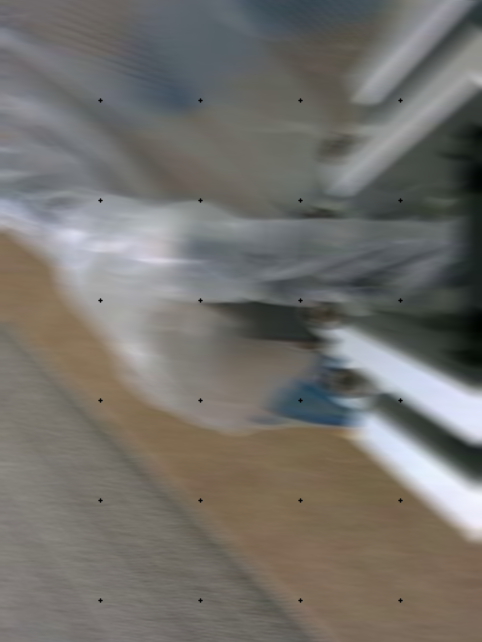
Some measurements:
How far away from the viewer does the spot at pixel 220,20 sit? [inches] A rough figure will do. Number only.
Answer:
7
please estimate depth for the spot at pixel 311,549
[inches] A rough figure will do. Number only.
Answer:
15
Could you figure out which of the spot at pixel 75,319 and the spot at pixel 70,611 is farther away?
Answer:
spot at pixel 75,319
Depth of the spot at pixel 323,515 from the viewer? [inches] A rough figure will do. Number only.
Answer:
16
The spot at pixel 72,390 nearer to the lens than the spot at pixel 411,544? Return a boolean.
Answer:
false
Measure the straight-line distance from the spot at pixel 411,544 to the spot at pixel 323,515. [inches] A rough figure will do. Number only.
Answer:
3
